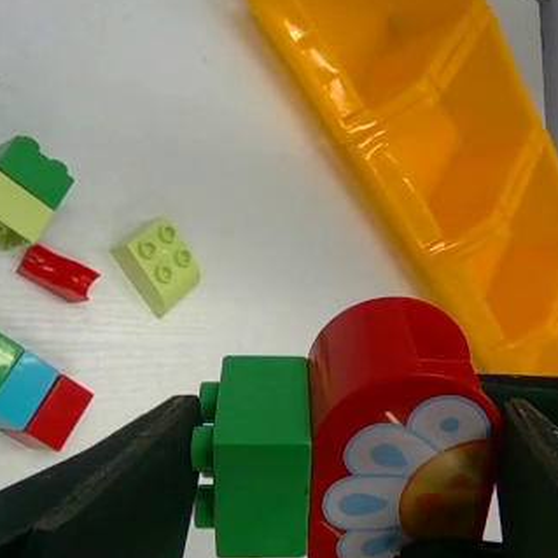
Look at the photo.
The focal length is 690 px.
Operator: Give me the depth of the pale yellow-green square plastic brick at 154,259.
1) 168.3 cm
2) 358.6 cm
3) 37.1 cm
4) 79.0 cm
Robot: 3)
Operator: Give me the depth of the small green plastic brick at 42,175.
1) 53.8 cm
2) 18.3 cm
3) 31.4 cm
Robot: 3)
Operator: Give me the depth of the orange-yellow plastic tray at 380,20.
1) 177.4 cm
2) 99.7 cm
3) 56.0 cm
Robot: 3)
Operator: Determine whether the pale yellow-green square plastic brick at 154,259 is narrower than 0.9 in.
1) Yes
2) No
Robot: 2)
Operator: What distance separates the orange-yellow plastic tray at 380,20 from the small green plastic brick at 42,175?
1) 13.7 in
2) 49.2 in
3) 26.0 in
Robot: 1)
